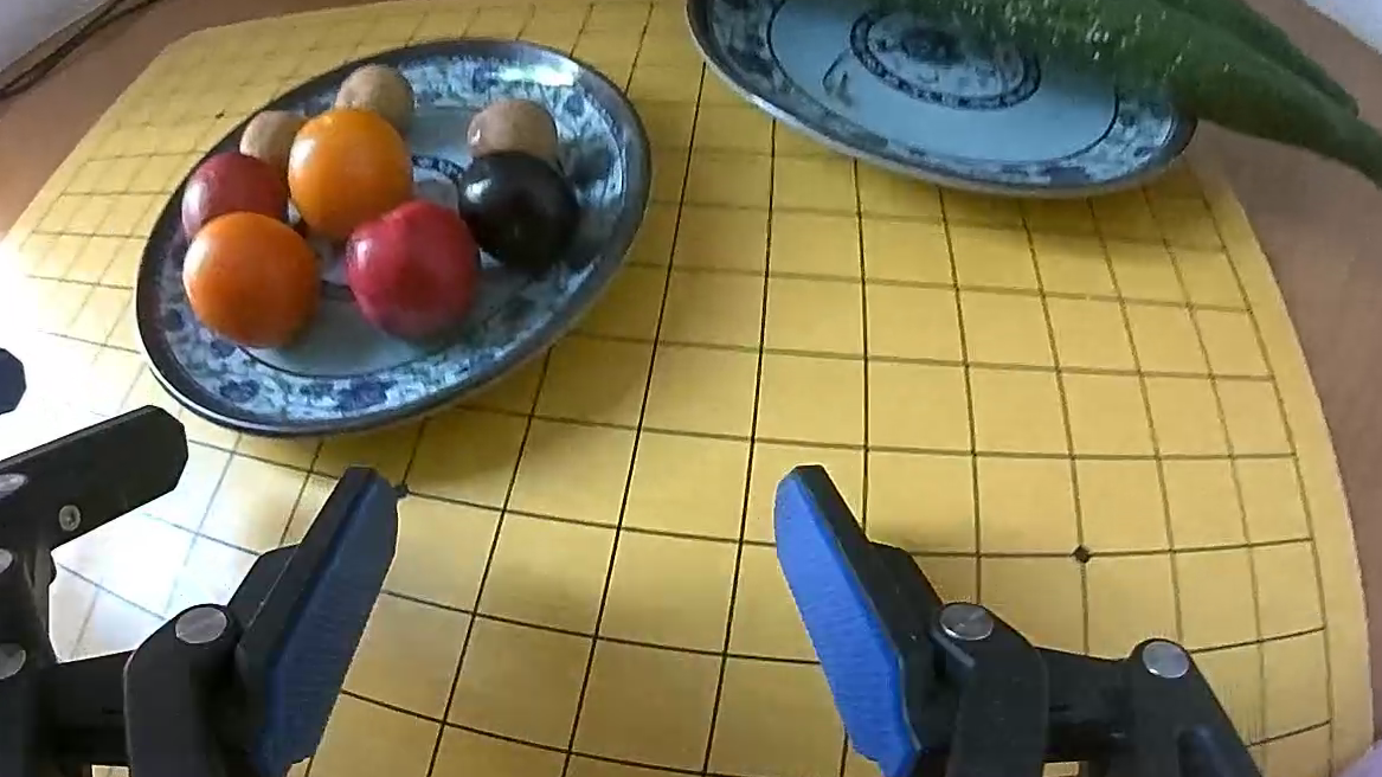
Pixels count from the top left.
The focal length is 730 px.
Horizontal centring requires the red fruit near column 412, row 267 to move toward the right.
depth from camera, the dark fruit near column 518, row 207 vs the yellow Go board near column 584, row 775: farther
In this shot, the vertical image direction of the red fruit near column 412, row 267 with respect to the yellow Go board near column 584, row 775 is up.
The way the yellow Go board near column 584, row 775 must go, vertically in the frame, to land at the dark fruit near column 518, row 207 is up.
